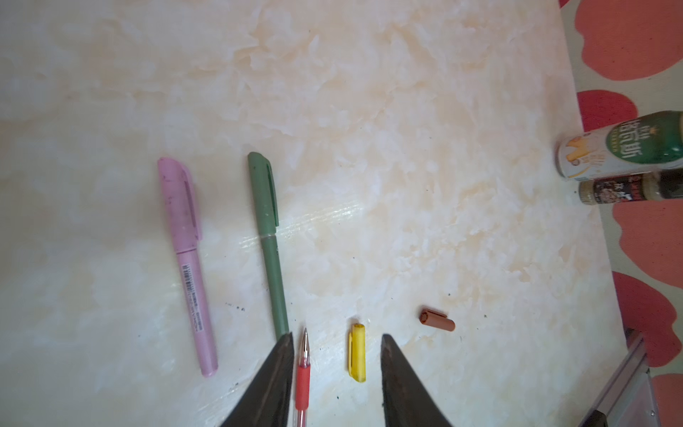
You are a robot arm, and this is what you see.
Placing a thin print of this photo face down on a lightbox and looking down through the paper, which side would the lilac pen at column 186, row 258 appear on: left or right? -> right
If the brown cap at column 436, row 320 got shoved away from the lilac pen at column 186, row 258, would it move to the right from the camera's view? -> yes
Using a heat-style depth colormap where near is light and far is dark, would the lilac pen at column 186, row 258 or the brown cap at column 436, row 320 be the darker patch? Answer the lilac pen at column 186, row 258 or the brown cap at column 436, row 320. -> the brown cap
